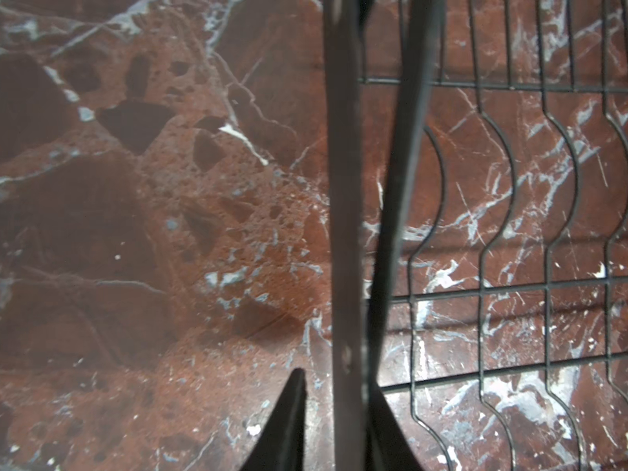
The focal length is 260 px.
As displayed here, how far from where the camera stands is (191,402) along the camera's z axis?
0.431 feet

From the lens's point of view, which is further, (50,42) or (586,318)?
(586,318)

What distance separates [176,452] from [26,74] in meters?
0.174

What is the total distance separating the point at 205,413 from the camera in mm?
132

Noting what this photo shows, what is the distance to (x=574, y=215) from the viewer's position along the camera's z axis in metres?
0.147

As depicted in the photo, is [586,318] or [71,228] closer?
[71,228]

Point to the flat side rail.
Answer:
(349,203)

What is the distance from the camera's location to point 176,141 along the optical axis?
0.429ft

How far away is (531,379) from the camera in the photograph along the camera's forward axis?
0.145 meters

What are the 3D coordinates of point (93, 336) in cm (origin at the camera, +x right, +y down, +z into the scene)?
(-10.0, 4.3, 12.8)

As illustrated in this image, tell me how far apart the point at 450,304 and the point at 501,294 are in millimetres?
32

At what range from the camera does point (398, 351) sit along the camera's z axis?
13.9 centimetres

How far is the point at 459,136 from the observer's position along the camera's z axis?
0.141 meters

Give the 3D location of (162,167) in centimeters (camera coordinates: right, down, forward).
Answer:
(-7.1, -3.0, 13.0)

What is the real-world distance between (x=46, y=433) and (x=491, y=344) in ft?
0.727

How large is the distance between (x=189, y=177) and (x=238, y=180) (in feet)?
0.074

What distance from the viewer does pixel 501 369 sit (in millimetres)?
144
